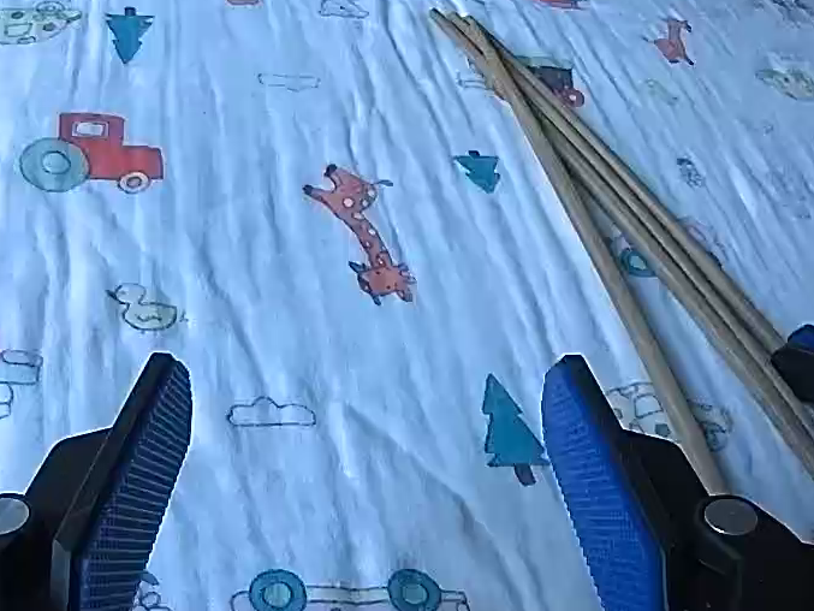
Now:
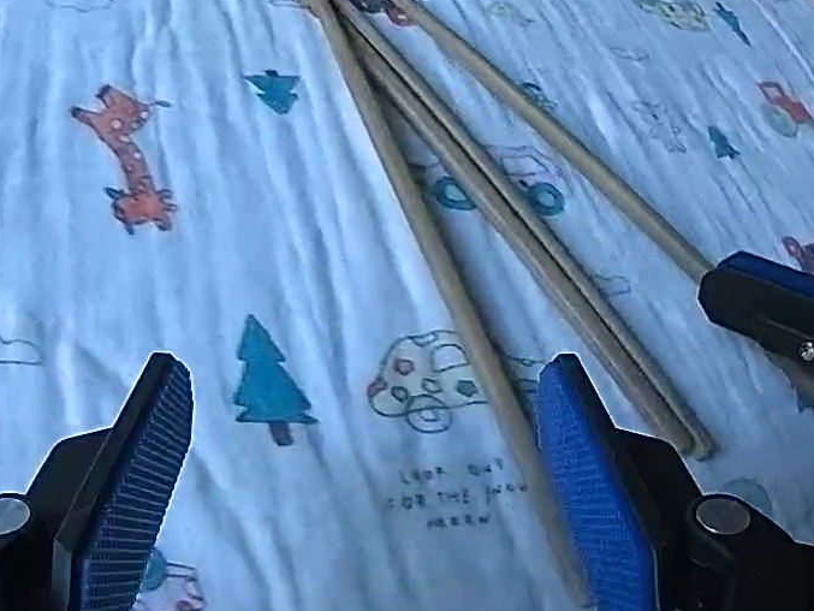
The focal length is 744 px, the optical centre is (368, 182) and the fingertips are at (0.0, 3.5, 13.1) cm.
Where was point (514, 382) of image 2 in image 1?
[700, 424]
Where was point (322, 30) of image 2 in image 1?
[512, 112]
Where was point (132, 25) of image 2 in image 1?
[344, 106]
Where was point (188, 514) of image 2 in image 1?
[455, 546]
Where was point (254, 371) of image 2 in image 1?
[497, 422]
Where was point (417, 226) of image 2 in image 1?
[615, 293]
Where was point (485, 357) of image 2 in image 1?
[676, 403]
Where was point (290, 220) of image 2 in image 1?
[510, 291]
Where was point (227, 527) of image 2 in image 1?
[487, 555]
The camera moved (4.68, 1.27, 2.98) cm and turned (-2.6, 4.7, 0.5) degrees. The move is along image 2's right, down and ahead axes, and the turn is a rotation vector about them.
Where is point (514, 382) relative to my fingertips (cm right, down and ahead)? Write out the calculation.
Match in image 1: (700, 424)
Lens distortion: too large to triangulate
Depth ≈ 18.5 cm
Right of the camera ≈ 3.8 cm
Down from the camera ≈ 5.2 cm
Offset = (right, down, depth) − fingertips = (3.8, 5.2, 18.5) − (0.0, 3.5, 13.1) = (3.8, 1.7, 5.4) cm
Between the fingers? no
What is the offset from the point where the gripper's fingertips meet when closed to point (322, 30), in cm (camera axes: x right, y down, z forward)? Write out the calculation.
Match in image 1: (512, 112)
Lens distortion: small
With the camera's turn undone = (512, 112) rotated by (2.6, -4.7, -0.5) degrees = (449, 78)
Shift in x = 449 − 322 = 127 px
Pixels from centre = 449 − 368 = 81 px
Depth = (focal length × move right − pixels from centre × move ahead) / shift = (744 × 4.68 − 81 × 2.98) / 127 = (3481.92 − 241.38) / 127 = 3240.54 / 127 = 25.5 cm
Right of the camera = (x − centre x) × depth / focal length = (322 − 368) × 25.5 / 744 = -1.6 cm
Down from the camera = (y − centre y) × depth / focal length = (30 − 182) × 25.5 / 744 = -5.2 cm
Offset = (right, down, depth) − fingertips = (-1.6, -5.2, 25.5) − (0.0, 3.5, 13.1) = (-1.6, -8.7, 12.4) cm
Between the fingers? no
